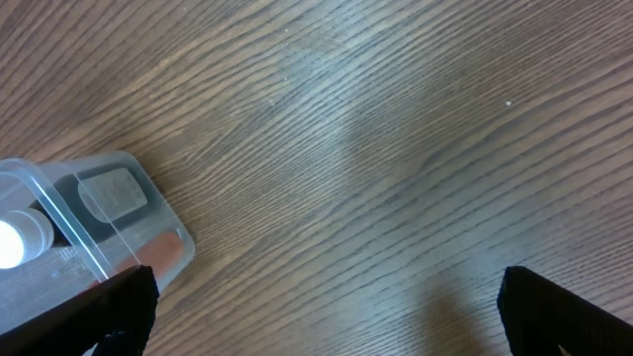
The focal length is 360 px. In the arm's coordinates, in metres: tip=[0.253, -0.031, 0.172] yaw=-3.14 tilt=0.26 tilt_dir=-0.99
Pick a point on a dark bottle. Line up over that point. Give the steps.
Dark bottle: pixel (107, 196)
Spot straight below the gripper: (358, 149)
Offset right in the image ≈ -0.174 m
Offset up in the image ≈ -0.031 m
Image right, in the arm's axes = (cos(yaw), sin(yaw)) = (cos(-3.14), sin(-3.14)) = (-1.000, -0.002)
Image up, in the arm's axes = (-sin(yaw), cos(yaw)) = (0.002, -1.000)
Move = offset right × image right + offset up × image up = -0.174 × (-1.000, -0.002) + (-0.031) × (0.002, -1.000) = (0.174, 0.031) m
New position = tip + move = (0.253, -0.031) + (0.174, 0.031) = (0.427, 0.000) m
Distance to move = √(0.174² + 0.031²) = 0.177 m
Lined up before the move (within 0.02 m)? 0.177 ≥ 0.02, so no
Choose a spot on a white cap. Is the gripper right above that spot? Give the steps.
White cap: pixel (16, 235)
Spot straight below the gripper: (358, 149)
Offset right in the image ≈ -0.182 m
Offset up in the image ≈ -0.034 m
Image right, in the arm's axes = (cos(yaw), sin(yaw)) = (cos(-3.14), sin(-3.14)) = (-1.000, -0.002)
Image up, in the arm's axes = (-sin(yaw), cos(yaw)) = (0.002, -1.000)
Move = offset right × image right + offset up × image up = -0.182 × (-1.000, -0.002) + (-0.034) × (0.002, -1.000) = (0.182, 0.034) m
New position = tip + move = (0.253, -0.031) + (0.182, 0.034) = (0.435, 0.003) m
Distance to move = √(0.182² + 0.034²) = 0.185 m
Lined up (within 0.02 m)? 0.185 ≥ 0.02, so no
